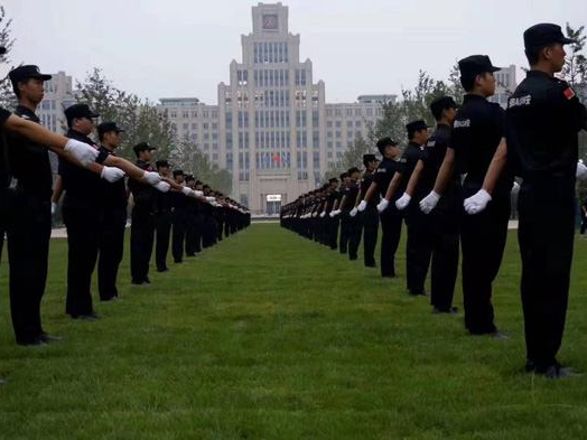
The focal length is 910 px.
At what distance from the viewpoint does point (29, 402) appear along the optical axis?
569 cm

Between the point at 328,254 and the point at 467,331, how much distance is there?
1592 centimetres

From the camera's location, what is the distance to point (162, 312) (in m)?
10.7

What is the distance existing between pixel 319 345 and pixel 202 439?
10.7 ft

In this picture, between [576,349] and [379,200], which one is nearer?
[576,349]

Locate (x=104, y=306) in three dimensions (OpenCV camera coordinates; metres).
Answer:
(-2.40, 1.10, 11.62)

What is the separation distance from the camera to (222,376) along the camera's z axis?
21.1 ft

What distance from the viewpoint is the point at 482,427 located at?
193 inches

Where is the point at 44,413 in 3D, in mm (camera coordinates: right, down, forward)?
(-1462, 1137, 5365)

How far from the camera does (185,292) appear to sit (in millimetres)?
13401

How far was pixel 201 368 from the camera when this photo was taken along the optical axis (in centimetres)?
672

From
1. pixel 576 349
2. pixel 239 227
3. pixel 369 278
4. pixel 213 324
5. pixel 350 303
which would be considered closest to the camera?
pixel 576 349

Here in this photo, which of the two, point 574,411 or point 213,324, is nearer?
point 574,411

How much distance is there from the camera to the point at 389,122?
70.3 metres

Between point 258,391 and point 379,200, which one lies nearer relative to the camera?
point 258,391

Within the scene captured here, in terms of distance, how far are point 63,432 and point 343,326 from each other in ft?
14.9

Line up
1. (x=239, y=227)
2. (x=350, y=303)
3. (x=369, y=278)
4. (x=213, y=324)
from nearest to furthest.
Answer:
(x=213, y=324) → (x=350, y=303) → (x=369, y=278) → (x=239, y=227)

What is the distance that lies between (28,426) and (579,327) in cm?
554

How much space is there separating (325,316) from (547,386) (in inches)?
173

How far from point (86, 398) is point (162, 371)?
991 mm

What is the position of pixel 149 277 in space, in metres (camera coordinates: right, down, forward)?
(-2.67, 1.06, 16.95)

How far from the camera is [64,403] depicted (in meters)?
5.63

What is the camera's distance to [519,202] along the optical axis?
20.9 ft
